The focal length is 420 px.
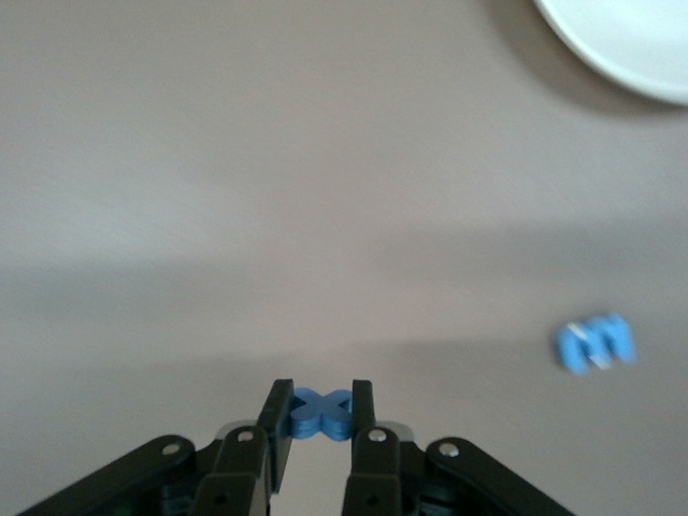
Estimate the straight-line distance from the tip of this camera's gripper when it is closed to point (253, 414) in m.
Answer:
0.090

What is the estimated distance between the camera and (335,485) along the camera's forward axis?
242 millimetres

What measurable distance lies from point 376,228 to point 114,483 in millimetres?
168

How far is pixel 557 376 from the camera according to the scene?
9.36 inches

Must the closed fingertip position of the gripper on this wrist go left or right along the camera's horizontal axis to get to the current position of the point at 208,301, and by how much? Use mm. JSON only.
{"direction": "left", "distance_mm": 68}

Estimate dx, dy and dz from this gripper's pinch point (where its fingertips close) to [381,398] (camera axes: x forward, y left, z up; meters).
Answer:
(0.074, -0.030, -0.015)

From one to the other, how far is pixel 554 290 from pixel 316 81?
0.577 feet

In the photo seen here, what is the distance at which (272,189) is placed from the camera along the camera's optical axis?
0.752 ft

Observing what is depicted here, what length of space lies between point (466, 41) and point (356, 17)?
0.060 meters

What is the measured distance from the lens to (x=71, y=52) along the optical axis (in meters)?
0.223

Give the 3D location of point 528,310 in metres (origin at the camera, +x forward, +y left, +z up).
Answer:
(0.235, -0.102, -0.027)

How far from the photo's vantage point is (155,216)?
0.230 metres

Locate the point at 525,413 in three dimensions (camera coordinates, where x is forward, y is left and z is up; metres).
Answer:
(0.239, -0.103, -0.087)

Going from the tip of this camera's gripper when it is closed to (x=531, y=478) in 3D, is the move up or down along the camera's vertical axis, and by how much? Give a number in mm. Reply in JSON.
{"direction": "down", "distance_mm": 65}

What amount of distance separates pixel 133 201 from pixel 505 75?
0.706 ft

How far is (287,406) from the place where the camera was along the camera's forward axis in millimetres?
145

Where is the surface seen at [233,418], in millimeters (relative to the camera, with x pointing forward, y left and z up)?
(239, 65, -90)

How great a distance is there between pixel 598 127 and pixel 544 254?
0.247 feet

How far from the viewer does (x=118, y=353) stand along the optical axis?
9.28 inches

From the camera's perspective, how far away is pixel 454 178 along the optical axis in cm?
22.9

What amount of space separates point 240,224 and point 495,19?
0.581ft

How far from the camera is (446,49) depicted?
0.224 meters
